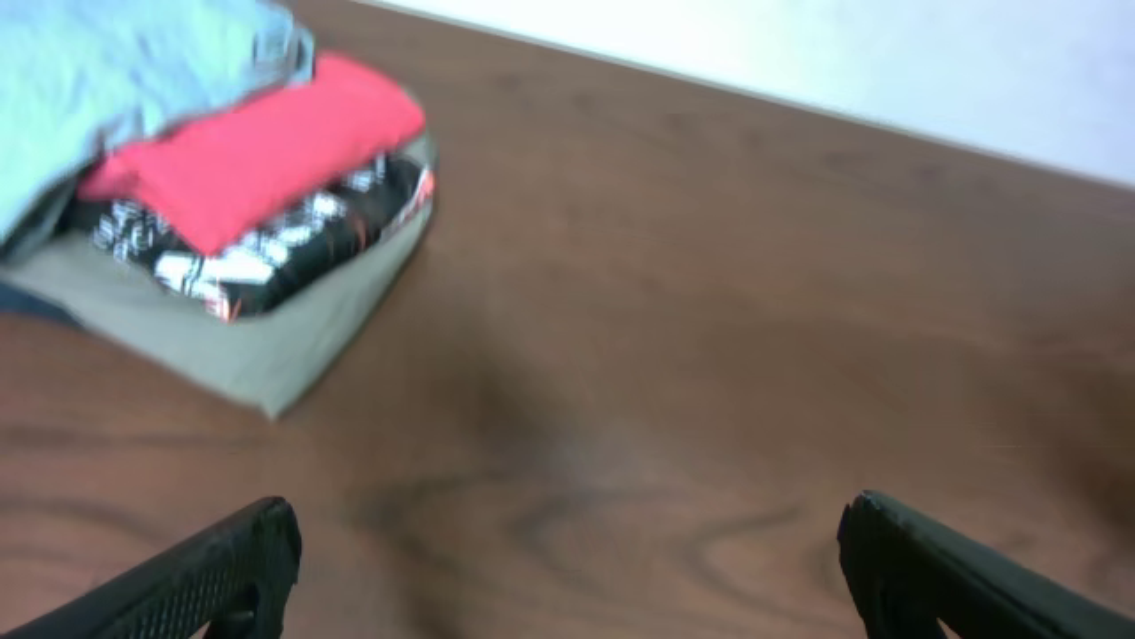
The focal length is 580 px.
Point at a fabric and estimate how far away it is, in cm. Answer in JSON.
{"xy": [226, 171], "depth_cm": 34.7}
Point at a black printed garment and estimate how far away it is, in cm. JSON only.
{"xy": [242, 281], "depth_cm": 34.5}
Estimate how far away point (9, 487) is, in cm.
31.7
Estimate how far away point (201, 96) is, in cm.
34.6
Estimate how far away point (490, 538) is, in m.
0.359
